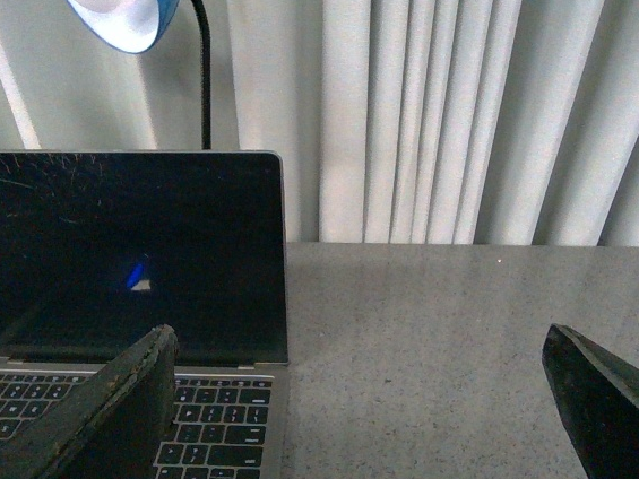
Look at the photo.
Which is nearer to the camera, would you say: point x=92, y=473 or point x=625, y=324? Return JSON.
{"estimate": "point x=92, y=473"}
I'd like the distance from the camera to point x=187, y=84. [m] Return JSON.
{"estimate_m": 0.54}
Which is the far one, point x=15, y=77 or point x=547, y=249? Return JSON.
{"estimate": "point x=547, y=249"}
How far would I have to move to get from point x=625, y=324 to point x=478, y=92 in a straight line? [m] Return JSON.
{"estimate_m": 0.30}
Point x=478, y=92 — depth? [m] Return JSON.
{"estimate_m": 0.51}
